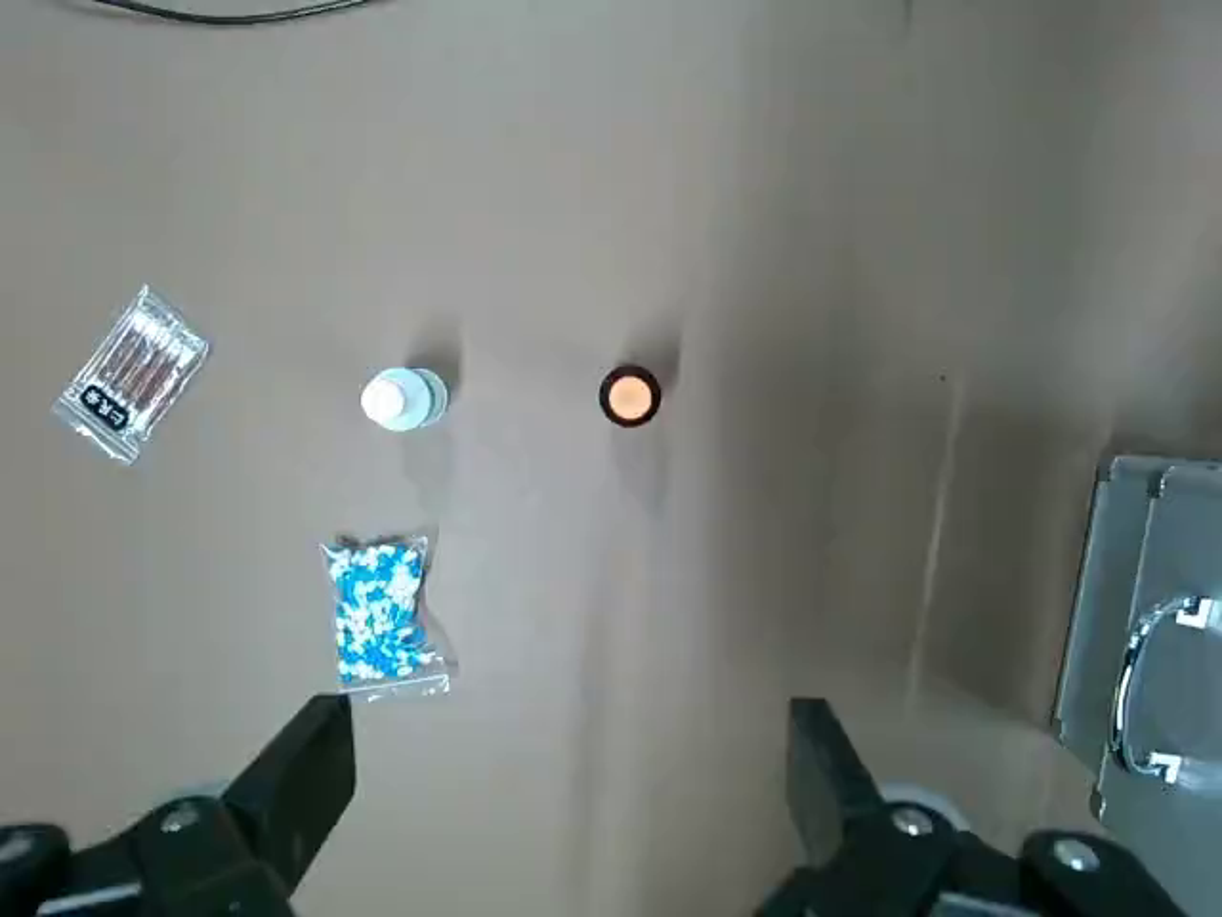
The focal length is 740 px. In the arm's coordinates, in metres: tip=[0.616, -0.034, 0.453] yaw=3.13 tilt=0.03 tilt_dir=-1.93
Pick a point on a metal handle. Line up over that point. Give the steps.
Metal handle: at (1190, 610)
Where the gripper would land: (607, 477)
Error right in the picture ≈ 0.339 m
Error up in the picture ≈ -0.057 m
Picture right, in the arm's axes = (cos(yaw), sin(yaw)) = (cos(3.13), sin(3.13)) = (-1.000, 0.012)
Picture up, in the arm's axes = (-sin(yaw), cos(yaw)) = (-0.012, -1.000)
Move = error right × picture right + error up × picture up = 0.339 × (-1.000, 0.012) + (-0.057) × (-0.012, -1.000) = (-0.338, 0.061) m
Goal = tip + move = (0.616, -0.034) + (-0.338, 0.061) = (0.278, 0.027) m
Distance to move = √((-0.338)² + 0.061²) = 0.343 m
Lined up already (within 0.02 m)? 0.343 ≥ 0.02, so no
